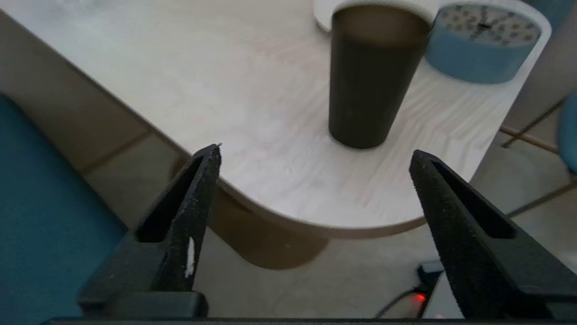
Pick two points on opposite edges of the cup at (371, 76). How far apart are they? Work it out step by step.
Actual size ≈ 6.5 cm
Edge pixels: (330, 74), (411, 78)
Apparent size = sqrt((411 - 330)^2 + (78 - 74)^2) = 81 px
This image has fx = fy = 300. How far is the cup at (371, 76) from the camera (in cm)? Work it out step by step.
Depth = focal length * actual size / apparent size = 300 * 6.5 / 81 = 24.1 cm
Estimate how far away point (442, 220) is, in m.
0.101
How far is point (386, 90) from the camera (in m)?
0.236
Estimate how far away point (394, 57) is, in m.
0.213
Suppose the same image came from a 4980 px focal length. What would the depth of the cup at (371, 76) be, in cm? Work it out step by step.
Depth = focal length * actual size / apparent size = 4980 * 6.5 / 81 = 399.6 cm
